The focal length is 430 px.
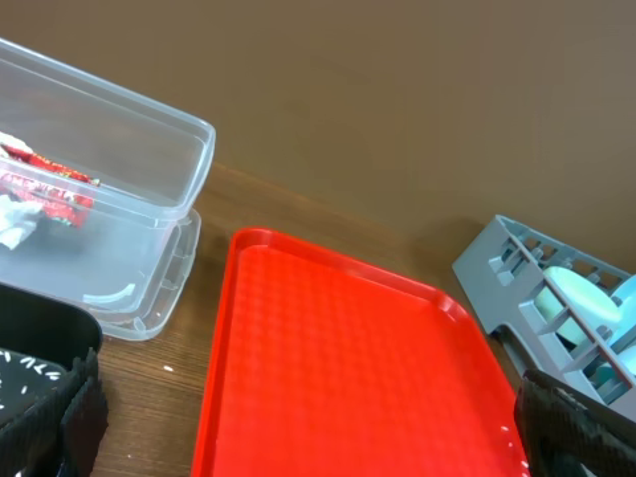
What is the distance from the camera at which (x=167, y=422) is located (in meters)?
0.26

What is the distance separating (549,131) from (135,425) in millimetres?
607

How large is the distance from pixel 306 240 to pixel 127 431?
0.31 meters

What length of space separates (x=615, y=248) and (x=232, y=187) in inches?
24.49

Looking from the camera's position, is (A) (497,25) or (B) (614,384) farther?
(A) (497,25)

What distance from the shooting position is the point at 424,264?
24.16 inches

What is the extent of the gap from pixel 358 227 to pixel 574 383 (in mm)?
322

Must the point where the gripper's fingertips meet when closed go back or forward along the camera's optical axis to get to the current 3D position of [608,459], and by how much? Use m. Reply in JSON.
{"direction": "back", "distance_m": 0.029}

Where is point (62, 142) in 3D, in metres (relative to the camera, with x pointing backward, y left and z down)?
(-0.395, 0.238, -0.090)

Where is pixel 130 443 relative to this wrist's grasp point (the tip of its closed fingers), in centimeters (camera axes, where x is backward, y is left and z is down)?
(-14.3, 10.3, 8.1)

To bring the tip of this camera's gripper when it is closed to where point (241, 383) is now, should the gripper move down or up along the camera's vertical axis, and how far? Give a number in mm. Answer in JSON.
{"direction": "down", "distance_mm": 69}

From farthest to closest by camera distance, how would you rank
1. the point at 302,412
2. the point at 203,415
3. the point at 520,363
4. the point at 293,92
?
the point at 293,92 > the point at 520,363 > the point at 302,412 > the point at 203,415

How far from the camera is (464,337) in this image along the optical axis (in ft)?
1.60

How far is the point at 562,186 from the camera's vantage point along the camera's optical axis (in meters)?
0.64

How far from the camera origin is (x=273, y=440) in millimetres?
278

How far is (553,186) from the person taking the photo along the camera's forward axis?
64.0cm

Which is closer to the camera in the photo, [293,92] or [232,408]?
[232,408]

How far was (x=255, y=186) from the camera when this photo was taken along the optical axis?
585mm

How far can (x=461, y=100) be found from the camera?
0.57 m

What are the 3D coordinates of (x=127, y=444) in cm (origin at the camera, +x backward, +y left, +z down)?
(-23.7, 10.7, 11.6)

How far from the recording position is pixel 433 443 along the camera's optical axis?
338 mm

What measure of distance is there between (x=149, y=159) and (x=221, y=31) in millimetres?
204

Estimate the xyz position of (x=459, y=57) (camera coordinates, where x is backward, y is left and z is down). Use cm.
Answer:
(-54.0, -17.6, -22.7)

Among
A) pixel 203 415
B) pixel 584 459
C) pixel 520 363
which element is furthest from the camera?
pixel 520 363

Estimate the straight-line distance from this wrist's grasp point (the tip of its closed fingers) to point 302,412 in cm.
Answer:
23.0

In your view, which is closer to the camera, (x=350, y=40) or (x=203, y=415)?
(x=203, y=415)

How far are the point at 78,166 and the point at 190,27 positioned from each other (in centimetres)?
21.9
